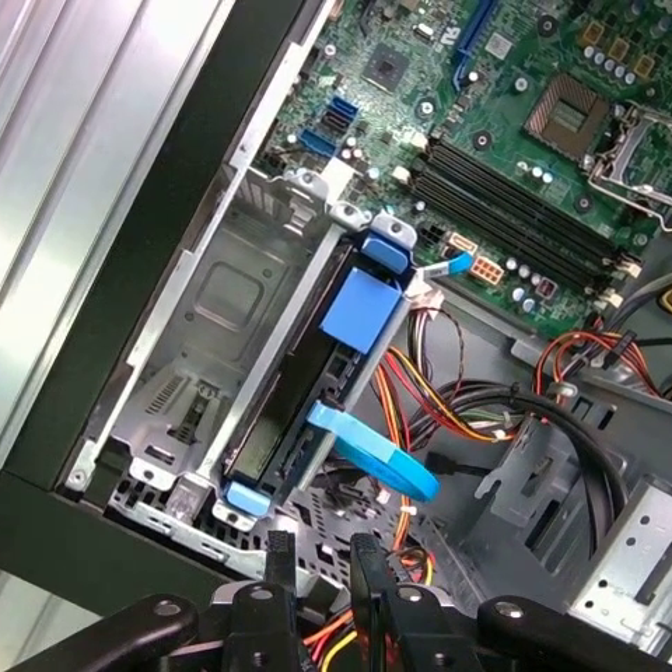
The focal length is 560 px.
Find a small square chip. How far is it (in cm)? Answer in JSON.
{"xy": [384, 70], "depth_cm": 32.1}
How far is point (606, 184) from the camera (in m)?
0.334
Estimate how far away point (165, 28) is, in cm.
33.6
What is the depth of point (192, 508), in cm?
21.1
